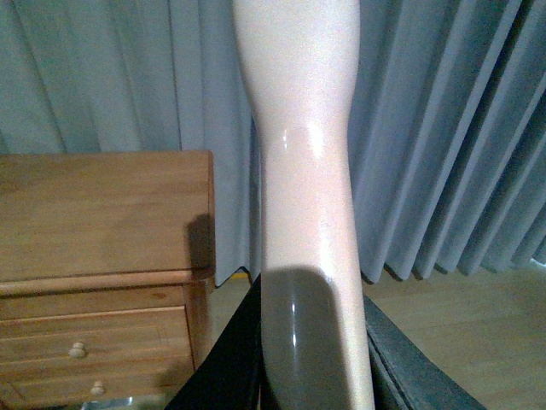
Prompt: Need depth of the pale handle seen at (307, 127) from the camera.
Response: 8.7 centimeters

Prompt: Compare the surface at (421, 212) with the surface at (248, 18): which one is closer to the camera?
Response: the surface at (248, 18)

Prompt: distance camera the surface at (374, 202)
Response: 103.0 centimeters

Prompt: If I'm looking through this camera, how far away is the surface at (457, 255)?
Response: 123.1 centimeters

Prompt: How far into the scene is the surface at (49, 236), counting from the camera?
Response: 56.5 centimeters

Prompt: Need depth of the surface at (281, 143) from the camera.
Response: 8.8 centimeters

